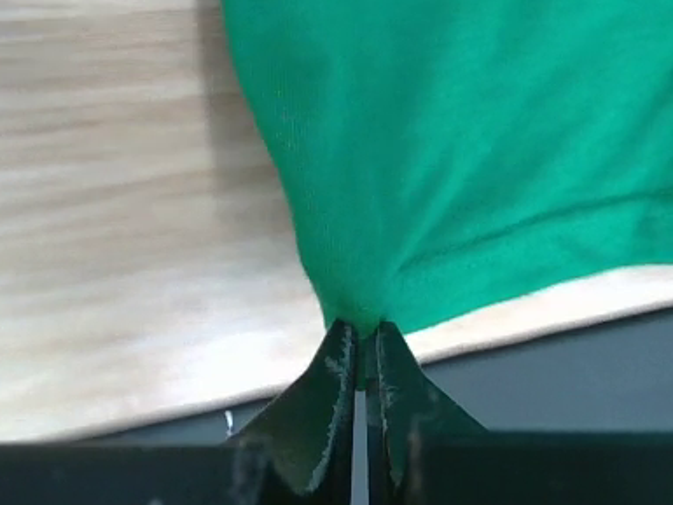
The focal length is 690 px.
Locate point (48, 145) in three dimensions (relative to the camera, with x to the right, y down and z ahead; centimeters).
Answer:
(-5.6, -2.1, 13.7)

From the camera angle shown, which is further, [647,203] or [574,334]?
[574,334]

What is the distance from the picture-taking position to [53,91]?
0.133 m

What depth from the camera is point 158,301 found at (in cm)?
16.1

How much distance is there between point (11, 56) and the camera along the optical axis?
0.418ft

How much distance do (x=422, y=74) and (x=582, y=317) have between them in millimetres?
99

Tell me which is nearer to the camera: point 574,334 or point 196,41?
point 196,41

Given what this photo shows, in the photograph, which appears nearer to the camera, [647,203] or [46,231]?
[46,231]

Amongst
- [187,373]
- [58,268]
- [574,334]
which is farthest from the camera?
[574,334]

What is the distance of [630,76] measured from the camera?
0.541 feet

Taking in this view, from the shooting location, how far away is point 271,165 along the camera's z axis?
0.501ft

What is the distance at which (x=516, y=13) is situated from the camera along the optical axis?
0.149 meters

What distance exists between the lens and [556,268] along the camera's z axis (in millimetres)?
185

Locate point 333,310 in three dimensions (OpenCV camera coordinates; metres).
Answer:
(-0.001, 0.013, 0.157)

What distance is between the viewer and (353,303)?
157 mm

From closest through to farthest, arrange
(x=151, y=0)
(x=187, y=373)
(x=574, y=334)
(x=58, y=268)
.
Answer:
(x=151, y=0)
(x=58, y=268)
(x=187, y=373)
(x=574, y=334)

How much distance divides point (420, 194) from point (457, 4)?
0.142ft

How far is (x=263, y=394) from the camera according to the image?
0.184m

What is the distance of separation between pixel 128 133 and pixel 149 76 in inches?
0.49

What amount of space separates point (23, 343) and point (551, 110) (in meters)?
0.133

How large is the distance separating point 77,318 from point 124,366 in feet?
0.057

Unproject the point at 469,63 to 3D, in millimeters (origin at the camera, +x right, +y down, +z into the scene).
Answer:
(30, -42, 151)
